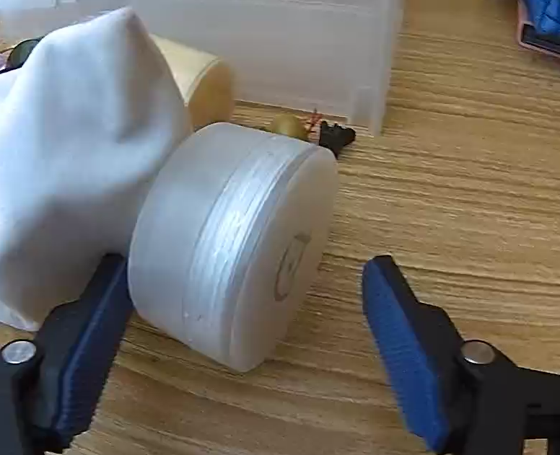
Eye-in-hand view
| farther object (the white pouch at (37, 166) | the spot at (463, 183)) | The spot at (463, 183). |
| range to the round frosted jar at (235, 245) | 9 centimetres. |
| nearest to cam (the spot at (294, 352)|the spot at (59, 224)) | The spot at (59, 224). |
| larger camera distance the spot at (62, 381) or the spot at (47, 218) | The spot at (47, 218). |
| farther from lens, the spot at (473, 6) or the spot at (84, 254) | The spot at (473, 6). |
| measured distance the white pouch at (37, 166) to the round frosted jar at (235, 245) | 5 centimetres. |
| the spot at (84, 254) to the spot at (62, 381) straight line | 4 centimetres. |
